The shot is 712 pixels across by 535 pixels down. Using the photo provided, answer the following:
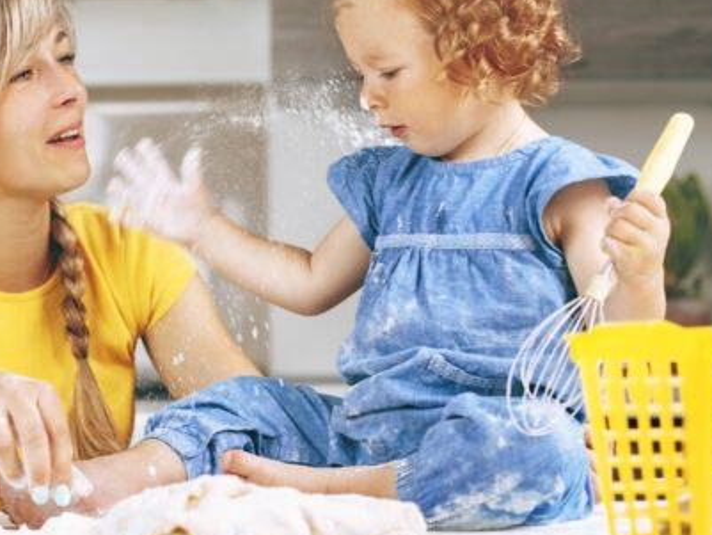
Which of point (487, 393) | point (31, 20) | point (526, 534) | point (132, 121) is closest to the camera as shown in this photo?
point (526, 534)

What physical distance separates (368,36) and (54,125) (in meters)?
0.33

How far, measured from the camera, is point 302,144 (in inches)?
64.2

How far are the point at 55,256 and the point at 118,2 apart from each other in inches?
78.2

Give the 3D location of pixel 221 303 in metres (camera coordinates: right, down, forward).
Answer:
(-0.15, 0.04, 1.81)

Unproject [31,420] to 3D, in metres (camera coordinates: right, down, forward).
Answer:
(-0.22, 0.10, 1.10)

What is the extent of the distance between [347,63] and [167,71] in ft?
6.51

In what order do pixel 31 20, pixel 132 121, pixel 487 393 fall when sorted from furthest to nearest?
pixel 132 121
pixel 31 20
pixel 487 393

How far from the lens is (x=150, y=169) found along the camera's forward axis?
5.51 feet

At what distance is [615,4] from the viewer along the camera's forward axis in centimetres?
334

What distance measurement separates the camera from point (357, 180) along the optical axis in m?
1.60

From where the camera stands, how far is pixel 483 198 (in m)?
1.47

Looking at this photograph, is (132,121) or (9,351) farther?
(132,121)

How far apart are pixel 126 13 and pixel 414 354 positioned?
93.1 inches

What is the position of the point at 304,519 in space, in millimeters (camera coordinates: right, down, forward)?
(-31, 154, 1005)

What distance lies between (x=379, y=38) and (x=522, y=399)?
40cm

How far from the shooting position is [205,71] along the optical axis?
358 centimetres

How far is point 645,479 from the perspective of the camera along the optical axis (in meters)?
0.93

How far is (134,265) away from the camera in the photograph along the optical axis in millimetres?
1748

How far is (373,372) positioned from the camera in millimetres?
1435

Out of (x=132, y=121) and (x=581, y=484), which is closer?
(x=581, y=484)

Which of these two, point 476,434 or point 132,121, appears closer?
point 476,434

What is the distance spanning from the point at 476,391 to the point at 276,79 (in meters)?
2.03
